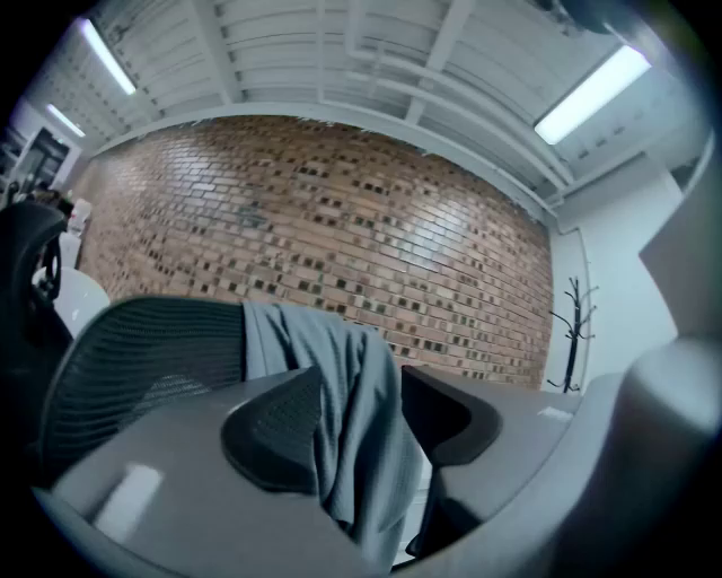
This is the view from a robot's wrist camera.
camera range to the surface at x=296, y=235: 85.2 cm
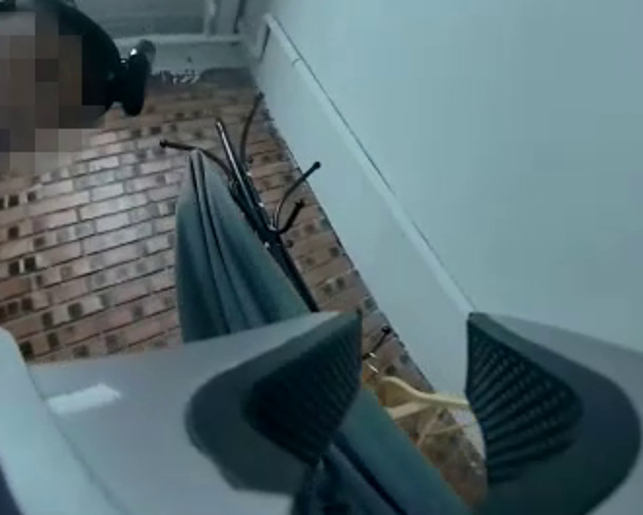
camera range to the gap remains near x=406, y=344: 111.7 cm
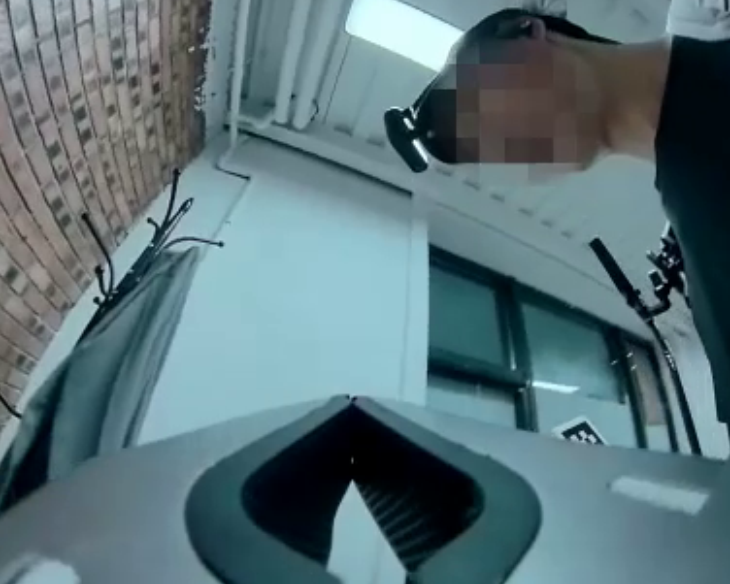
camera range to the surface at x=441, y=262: 215.6 cm
